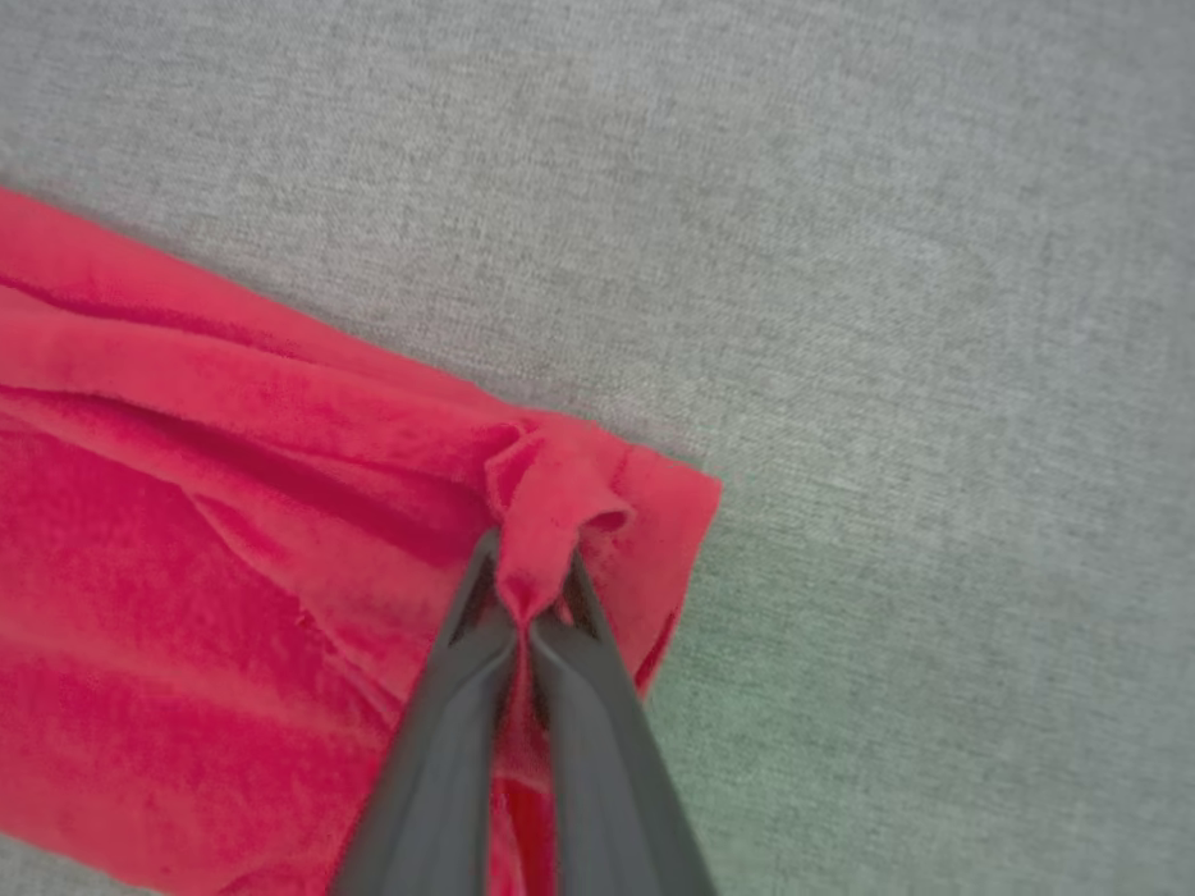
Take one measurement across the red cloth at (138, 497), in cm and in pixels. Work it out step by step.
Actual size ≈ 11.9 cm
Opposite edges: (24, 838), (213, 275)
Size in the image = √((213 - 24)² + (838 - 275)²) = 594 px
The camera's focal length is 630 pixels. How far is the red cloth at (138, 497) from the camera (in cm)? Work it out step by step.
Distance from the camera = focal length · actual size / size in the image = 630 · 11.9 / 594 = 12.6 cm
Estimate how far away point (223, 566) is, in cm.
12.2
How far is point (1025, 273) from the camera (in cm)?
12.7
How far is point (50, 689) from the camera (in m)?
0.123
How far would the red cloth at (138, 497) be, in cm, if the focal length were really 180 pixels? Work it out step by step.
Distance from the camera = focal length · actual size / size in the image = 180 · 11.9 / 594 = 3.6 cm
